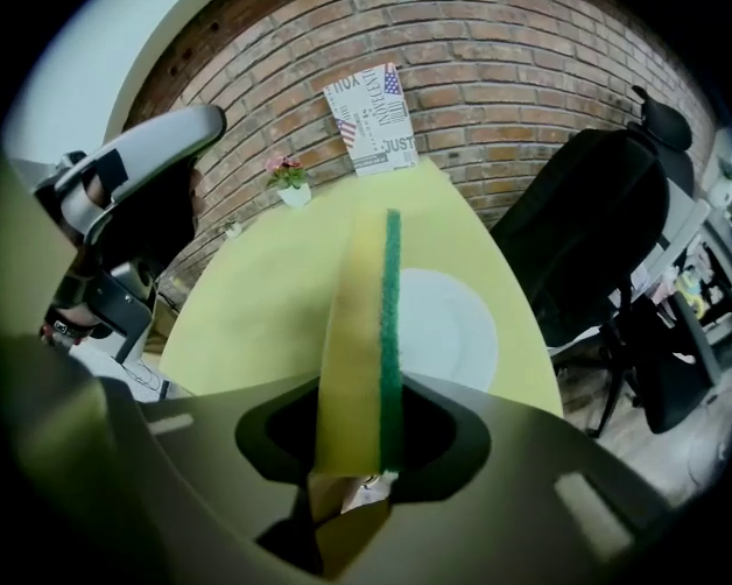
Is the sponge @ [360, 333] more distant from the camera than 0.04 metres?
yes
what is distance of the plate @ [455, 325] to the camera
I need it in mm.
147 millimetres
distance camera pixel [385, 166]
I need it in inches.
15.8 inches
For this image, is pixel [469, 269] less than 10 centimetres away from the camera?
no
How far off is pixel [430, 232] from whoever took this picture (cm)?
23.1 centimetres
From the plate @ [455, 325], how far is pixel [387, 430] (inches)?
4.3 inches
